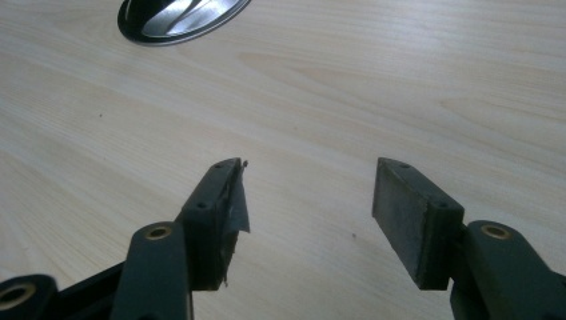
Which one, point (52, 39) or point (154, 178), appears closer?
point (154, 178)

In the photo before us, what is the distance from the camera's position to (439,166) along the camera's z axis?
0.509 ft

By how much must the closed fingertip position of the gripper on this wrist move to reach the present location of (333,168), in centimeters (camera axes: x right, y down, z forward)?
(2.0, -0.1, 5.5)

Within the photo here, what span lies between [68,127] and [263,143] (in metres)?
0.166

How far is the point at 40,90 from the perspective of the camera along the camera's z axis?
26.1 cm

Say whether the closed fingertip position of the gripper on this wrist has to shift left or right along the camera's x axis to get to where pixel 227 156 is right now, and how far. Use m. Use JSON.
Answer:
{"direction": "left", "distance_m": 0.044}

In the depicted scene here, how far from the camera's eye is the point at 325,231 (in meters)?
0.152

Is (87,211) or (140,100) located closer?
(87,211)

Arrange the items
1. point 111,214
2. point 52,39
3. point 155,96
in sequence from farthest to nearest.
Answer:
point 52,39, point 155,96, point 111,214

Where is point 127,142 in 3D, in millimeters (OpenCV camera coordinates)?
(-113, -13, 210)

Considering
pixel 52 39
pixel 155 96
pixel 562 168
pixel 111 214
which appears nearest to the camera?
pixel 562 168

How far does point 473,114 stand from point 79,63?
1.055ft

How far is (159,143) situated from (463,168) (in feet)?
0.622

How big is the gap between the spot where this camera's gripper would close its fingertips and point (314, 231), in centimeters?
5.2

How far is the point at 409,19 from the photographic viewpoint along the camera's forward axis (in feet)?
0.681

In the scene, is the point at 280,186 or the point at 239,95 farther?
the point at 239,95

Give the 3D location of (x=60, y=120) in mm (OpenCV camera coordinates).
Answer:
(-182, -32, 236)

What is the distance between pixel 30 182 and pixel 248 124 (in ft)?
0.554

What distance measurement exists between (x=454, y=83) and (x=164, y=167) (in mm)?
191

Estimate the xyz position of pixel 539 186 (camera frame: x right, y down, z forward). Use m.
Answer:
(0.126, 0.013, 0.141)

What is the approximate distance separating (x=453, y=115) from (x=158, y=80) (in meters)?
0.213

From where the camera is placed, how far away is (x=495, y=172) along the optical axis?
0.485 feet

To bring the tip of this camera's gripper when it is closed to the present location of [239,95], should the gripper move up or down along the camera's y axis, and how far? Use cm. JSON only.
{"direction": "up", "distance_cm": 5.3}

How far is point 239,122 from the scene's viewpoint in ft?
0.646

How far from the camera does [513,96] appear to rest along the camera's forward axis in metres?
0.164

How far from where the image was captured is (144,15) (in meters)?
0.271

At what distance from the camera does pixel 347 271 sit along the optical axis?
141mm
